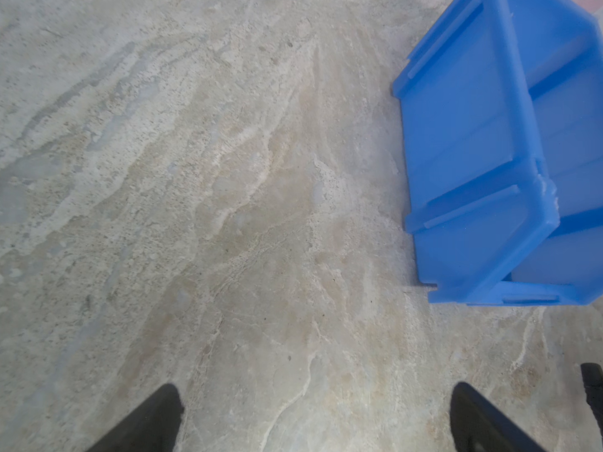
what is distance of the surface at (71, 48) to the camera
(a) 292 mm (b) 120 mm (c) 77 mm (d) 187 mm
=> d
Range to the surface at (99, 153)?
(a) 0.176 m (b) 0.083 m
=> a
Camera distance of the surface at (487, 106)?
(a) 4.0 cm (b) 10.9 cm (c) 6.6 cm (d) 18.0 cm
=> d
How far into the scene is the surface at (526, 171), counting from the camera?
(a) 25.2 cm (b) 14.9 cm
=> b
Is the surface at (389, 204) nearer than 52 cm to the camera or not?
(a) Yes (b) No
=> a
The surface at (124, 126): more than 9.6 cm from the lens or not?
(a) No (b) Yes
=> b
